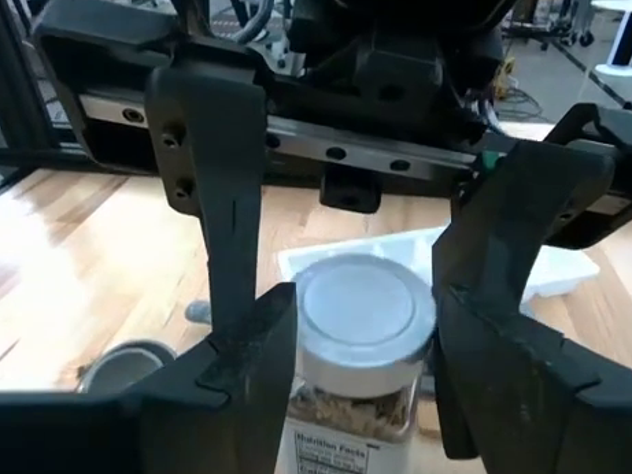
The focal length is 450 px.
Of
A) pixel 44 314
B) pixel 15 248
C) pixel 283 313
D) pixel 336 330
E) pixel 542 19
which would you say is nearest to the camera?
pixel 283 313

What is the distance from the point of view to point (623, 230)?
1.076 feet

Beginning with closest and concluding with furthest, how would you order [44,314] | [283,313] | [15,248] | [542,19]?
[283,313]
[44,314]
[15,248]
[542,19]

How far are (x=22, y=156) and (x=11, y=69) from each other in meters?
0.083

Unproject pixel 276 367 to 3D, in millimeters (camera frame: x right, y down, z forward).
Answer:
(-7, 24, 81)

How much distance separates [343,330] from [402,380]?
18 mm

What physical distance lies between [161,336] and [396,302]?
0.595 feet

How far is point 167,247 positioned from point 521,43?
412.2 cm

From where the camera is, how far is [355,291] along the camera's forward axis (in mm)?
119

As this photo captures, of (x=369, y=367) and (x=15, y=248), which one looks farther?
(x=15, y=248)

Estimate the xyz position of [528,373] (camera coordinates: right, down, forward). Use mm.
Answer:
(32, 21, 67)

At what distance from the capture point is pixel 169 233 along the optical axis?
13.29 inches

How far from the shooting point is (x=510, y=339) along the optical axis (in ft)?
0.240

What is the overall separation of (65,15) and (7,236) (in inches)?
11.65

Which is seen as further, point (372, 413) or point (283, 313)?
point (372, 413)

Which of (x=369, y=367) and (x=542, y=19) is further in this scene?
(x=542, y=19)

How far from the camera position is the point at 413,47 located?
113 mm

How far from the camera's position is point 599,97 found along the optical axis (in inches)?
104.37

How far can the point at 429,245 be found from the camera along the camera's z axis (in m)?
0.284

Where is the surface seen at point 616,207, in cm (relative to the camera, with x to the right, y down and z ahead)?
(9.9, -1.0, 14.3)

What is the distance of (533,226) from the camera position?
0.380 ft

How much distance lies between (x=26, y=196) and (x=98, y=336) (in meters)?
0.202

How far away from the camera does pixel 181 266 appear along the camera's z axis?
0.307 m
